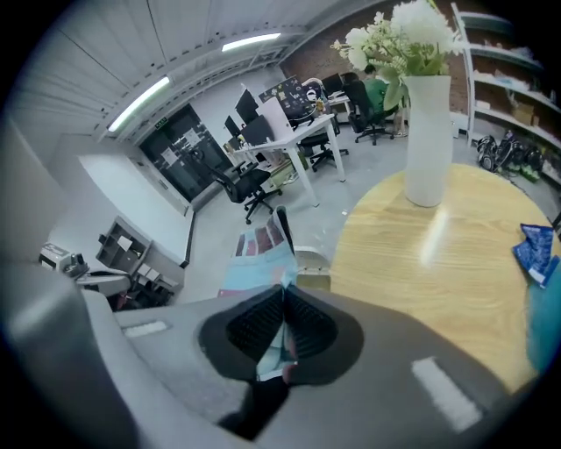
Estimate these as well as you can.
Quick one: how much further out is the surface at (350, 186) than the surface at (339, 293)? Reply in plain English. The gap is 1.19 metres.
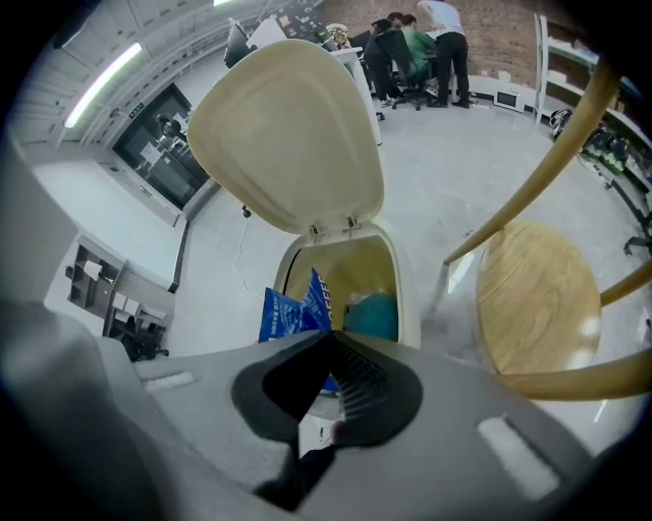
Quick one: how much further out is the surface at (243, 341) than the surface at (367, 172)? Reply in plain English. The gap is 0.55 metres.
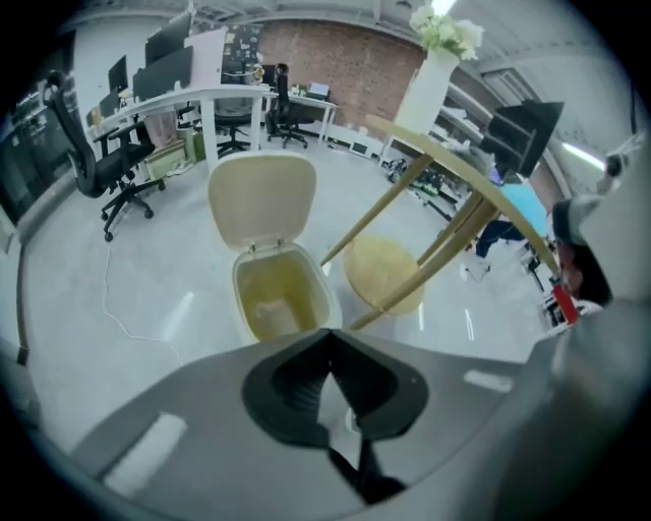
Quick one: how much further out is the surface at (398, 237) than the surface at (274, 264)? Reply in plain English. The gap is 0.86 metres.
